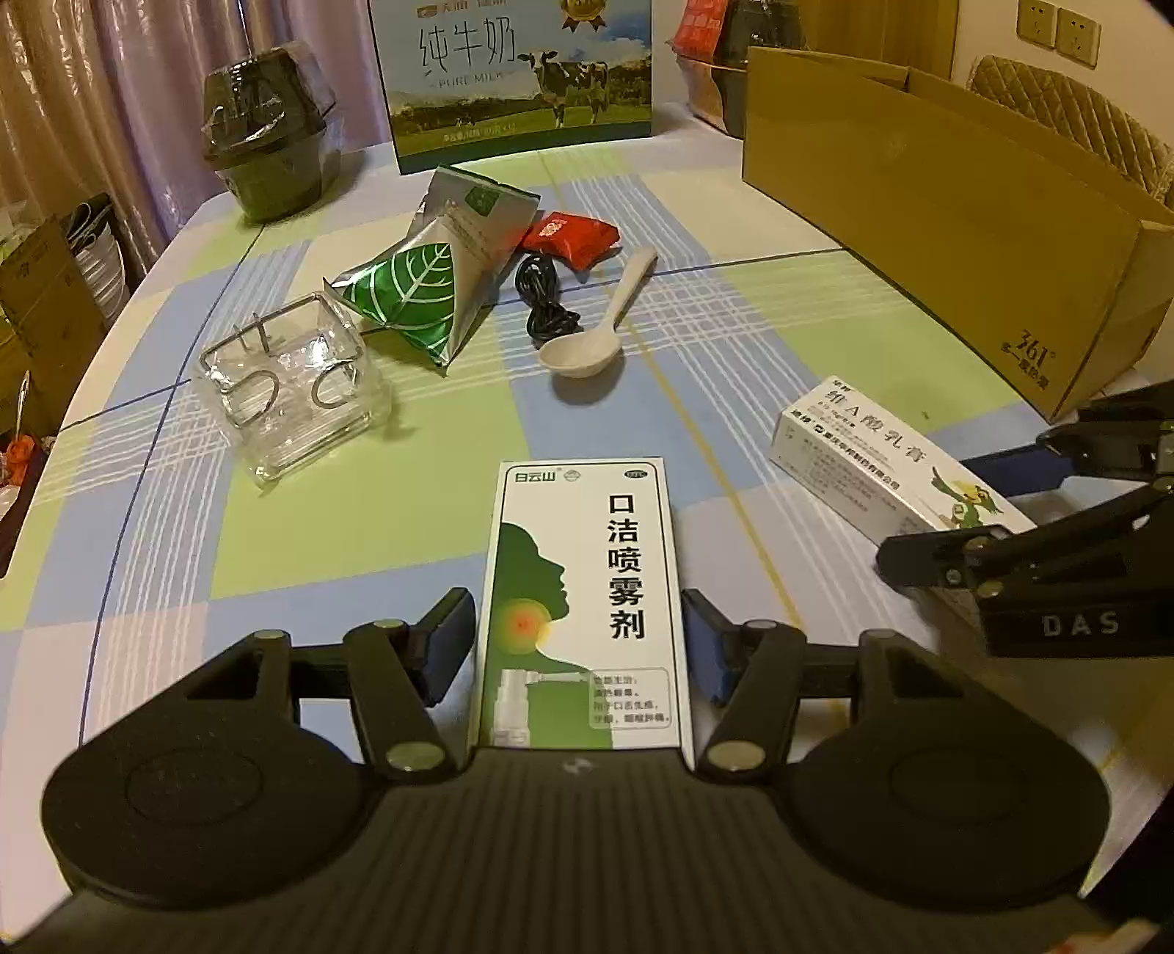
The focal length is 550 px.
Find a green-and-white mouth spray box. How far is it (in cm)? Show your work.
Pixel: (580, 637)
Edges: (481, 612), (680, 612)
Apparent size = 680 - 481 = 199 px
True size ≈ 5.2 cm
Distance from the camera = focal length · true size / apparent size = 550 · 5.2 / 199 = 14.4 cm
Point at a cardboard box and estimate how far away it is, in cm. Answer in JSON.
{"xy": [923, 153], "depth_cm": 23.5}
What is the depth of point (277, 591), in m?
0.19
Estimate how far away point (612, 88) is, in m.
0.47
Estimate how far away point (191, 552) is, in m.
0.20
